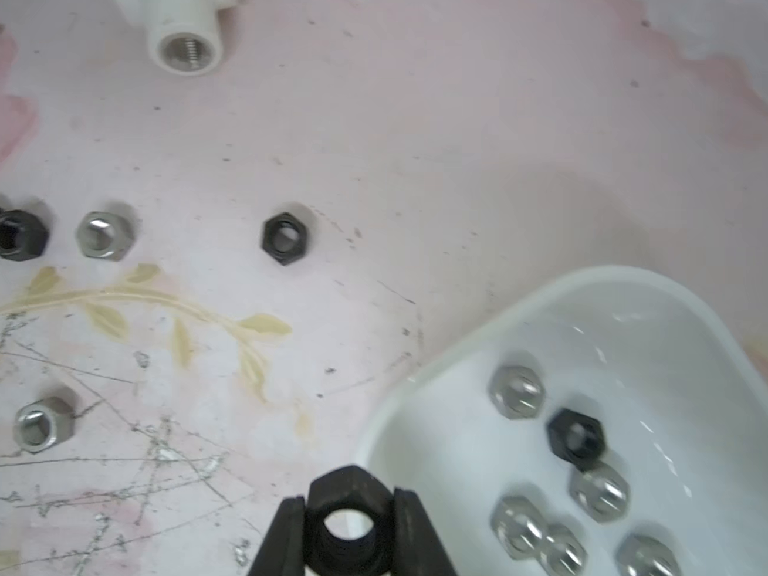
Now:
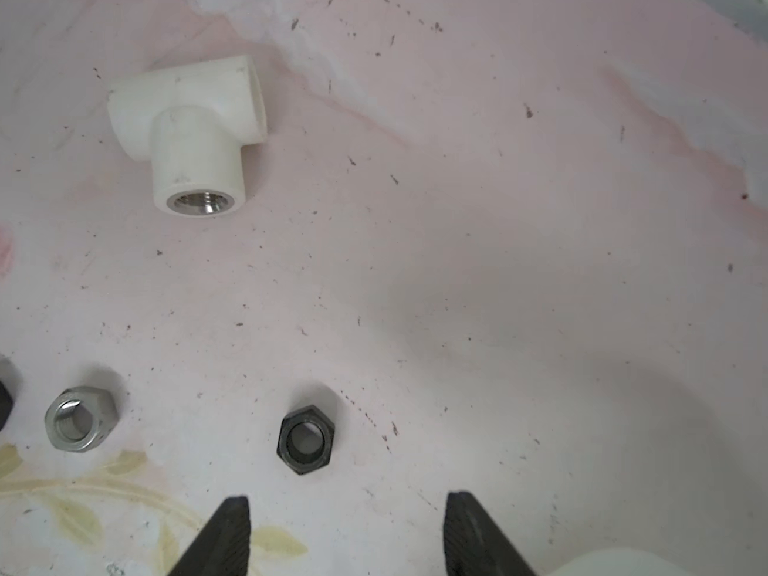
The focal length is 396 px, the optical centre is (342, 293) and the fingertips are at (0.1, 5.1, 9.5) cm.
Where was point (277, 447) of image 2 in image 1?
[261, 243]
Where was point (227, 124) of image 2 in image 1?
out of view
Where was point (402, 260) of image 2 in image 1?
[356, 98]
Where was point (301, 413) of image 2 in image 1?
[279, 216]
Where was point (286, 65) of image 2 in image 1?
out of view
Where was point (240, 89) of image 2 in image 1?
out of view
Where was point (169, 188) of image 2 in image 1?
[160, 31]
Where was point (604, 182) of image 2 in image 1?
[524, 22]
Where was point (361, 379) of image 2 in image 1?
[327, 195]
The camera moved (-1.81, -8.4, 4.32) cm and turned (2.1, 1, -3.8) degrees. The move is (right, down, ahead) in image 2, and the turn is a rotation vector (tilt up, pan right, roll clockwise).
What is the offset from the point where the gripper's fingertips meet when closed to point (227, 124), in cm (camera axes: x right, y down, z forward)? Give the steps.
Match in image 1: out of view, so can't triangulate
Depth ≈ 18.4 cm
Right of the camera ≈ -5.4 cm
Down from the camera ≈ -7.3 cm
Offset = (right, down, depth) - fingertips = (-5.4, -7.3, 18.4) - (0.1, 5.1, 9.5) = (-5.5, -12.4, 8.9) cm
Between the fingers? no
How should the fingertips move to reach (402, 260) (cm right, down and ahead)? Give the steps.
Match in image 1: (356, 98)
Lens distortion: small, but non-square pixels can throw off triangulation
Depth ≈ 19.9 cm
Right of the camera ≈ 3.0 cm
Down from the camera ≈ -1.5 cm
Offset = (right, down, depth) - fingertips = (3.0, -1.5, 19.9) - (0.1, 5.1, 9.5) = (2.9, -6.6, 10.4) cm
Between the fingers? no
